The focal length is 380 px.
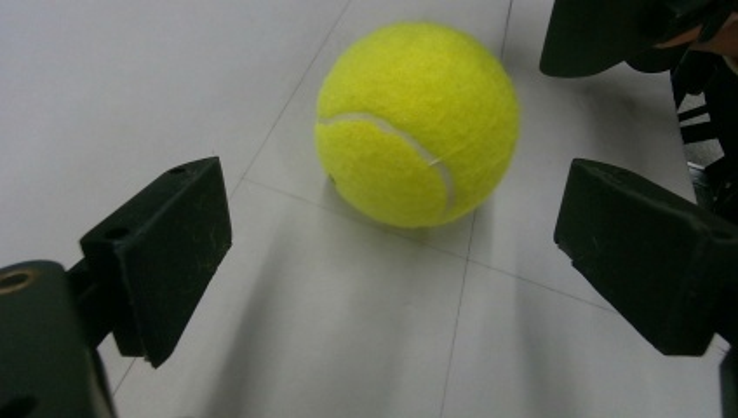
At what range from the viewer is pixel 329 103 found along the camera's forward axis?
4.42 inches

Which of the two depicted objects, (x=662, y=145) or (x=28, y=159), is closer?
(x=28, y=159)

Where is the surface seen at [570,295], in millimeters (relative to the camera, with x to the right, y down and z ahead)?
(78, 33, 146)

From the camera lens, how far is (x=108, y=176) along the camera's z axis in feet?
0.45

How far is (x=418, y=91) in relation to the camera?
3.93 inches

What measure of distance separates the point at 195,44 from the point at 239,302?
0.13m

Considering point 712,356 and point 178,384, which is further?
point 712,356

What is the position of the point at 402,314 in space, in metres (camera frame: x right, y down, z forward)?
(0.012, 0.036, 0.131)

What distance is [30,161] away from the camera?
0.13 meters

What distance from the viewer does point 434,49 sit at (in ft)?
0.34

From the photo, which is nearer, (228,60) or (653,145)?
(228,60)

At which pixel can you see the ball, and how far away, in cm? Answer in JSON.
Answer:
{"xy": [416, 122], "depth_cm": 9.9}

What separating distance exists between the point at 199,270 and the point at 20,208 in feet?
0.31

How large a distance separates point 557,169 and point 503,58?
0.08 metres

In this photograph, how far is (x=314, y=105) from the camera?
0.17 m

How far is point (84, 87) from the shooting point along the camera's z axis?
15.4cm

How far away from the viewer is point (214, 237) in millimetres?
83

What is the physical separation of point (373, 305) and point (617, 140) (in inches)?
6.54
